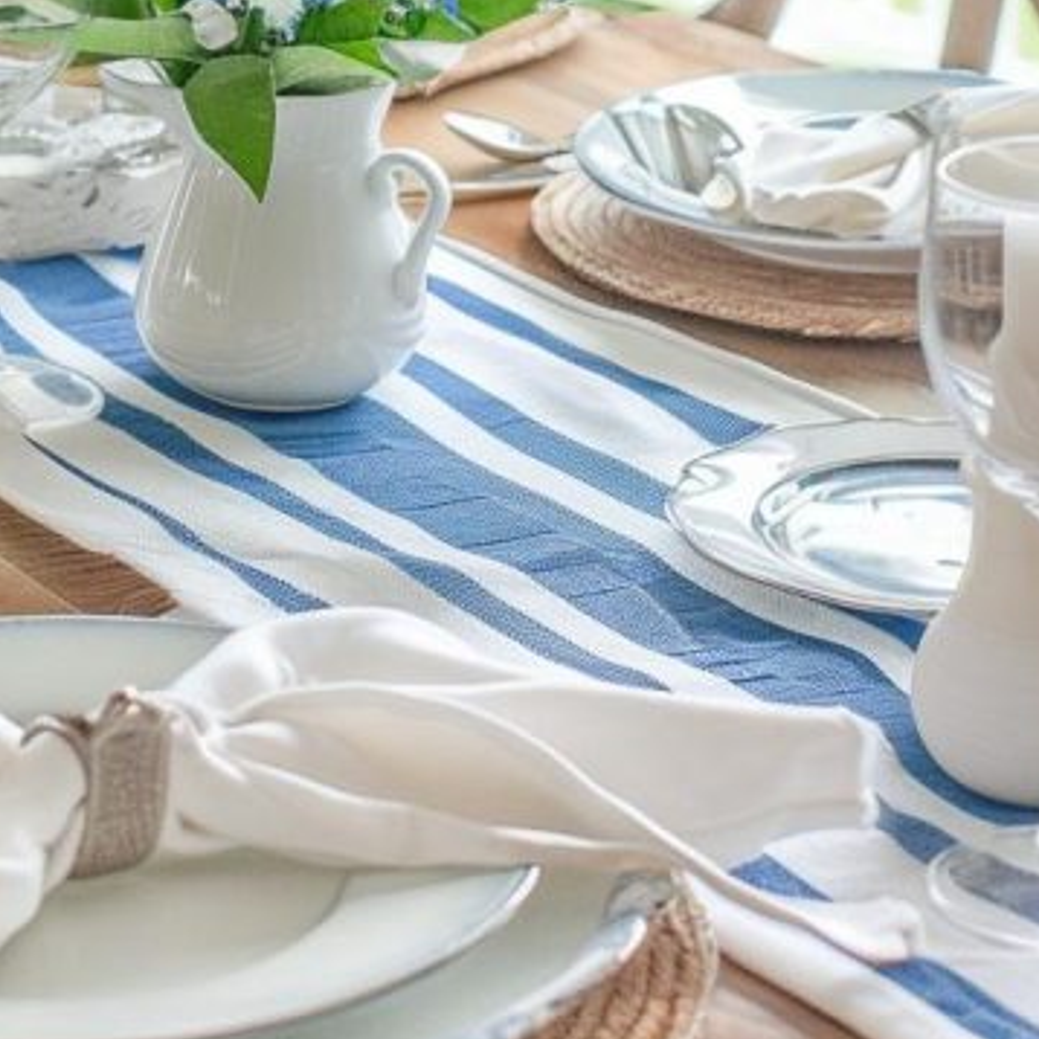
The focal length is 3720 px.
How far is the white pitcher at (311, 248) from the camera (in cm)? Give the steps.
Edges: (293, 96), (293, 412)
Real size ≈ 11.4 cm
Size in pixels = 412 − 96 = 316 px
Depth = focal length × real size ÷ size in pixels = 3720 × 11.4 ÷ 316 = 134.2 cm
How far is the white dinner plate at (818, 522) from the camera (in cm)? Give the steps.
Edges: (670, 491), (969, 533)
Real size ≈ 9.9 cm
Size in pixels = √((969 − 670)² + (533 − 491)²) = 302 px
Depth = focal length × real size ÷ size in pixels = 3720 × 9.9 ÷ 302 = 121.9 cm
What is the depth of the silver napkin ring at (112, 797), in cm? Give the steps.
Edges: (98, 709), (141, 867)
Real size ≈ 4.0 cm
Size in pixels = √((141 − 98)² + (867 − 709)²) = 164 px
Depth = focal length × real size ÷ size in pixels = 3720 × 4.0 ÷ 164 = 90.7 cm
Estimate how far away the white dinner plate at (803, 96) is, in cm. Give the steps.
Edges: (575, 164), (988, 80)
Real size ≈ 18.1 cm
Size in pixels = √((988 − 575)² + (164 − 80)²) = 421 px
Depth = focal length × real size ÷ size in pixels = 3720 × 18.1 ÷ 421 = 159.9 cm
